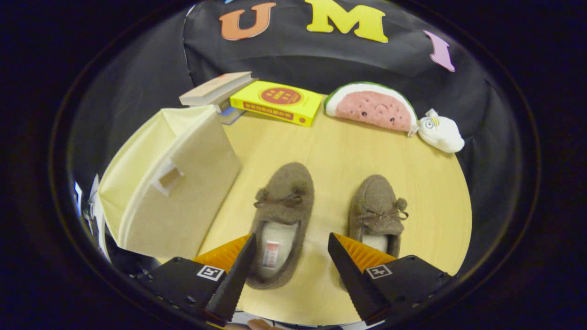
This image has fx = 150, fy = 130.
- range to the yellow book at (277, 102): 16.4 in
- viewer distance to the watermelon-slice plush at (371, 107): 14.4 in
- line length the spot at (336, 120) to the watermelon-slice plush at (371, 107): 5.0 in
